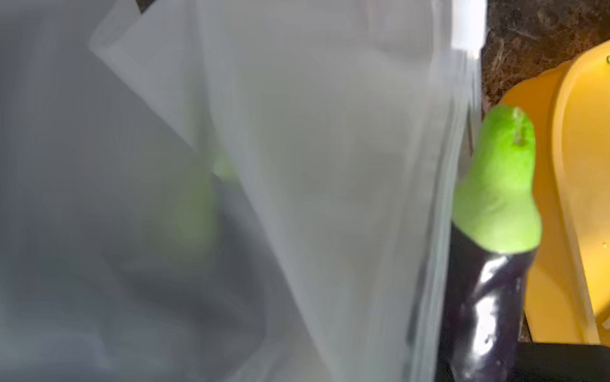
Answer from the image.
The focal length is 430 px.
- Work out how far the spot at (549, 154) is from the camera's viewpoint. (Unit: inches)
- Roughly 7.9 in from the viewpoint.
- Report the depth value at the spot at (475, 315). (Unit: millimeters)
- Estimated at 83 mm.
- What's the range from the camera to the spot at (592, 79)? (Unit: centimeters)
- I'd say 30.6 cm.
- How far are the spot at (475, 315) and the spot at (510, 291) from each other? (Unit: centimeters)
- Roughly 0.8 cm.
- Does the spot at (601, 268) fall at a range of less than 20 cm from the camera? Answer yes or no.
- No
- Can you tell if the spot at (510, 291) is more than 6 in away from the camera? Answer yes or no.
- No
